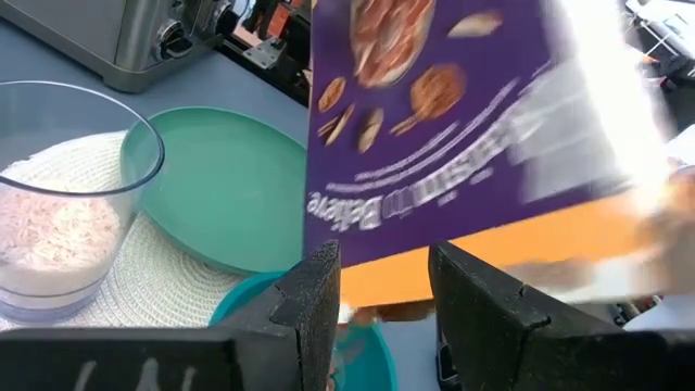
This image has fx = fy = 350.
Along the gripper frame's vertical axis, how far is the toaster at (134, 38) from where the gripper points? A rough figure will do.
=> 93 millimeters up
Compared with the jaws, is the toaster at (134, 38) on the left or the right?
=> left
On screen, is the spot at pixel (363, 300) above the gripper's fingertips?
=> no
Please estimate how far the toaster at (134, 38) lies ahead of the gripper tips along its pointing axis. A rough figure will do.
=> about 344 millimeters
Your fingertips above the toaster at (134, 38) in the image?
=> no
